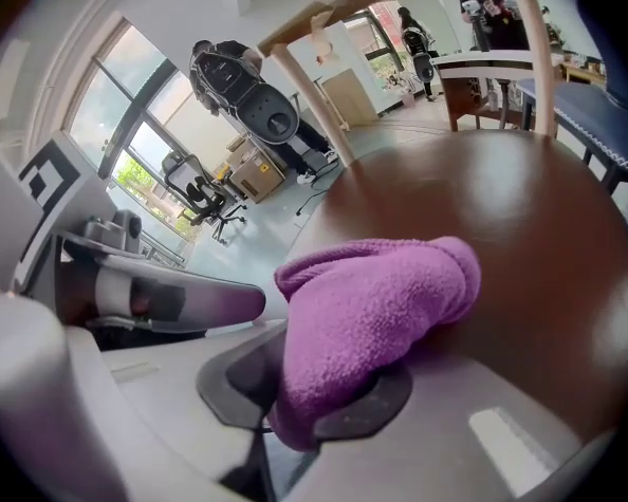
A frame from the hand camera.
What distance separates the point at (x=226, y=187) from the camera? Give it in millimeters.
2186

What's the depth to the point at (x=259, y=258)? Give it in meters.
1.101

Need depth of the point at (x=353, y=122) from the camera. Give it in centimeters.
203.2

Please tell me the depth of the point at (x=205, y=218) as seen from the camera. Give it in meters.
1.634

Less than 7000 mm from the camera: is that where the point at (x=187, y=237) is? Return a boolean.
true

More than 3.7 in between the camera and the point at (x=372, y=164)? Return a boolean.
true

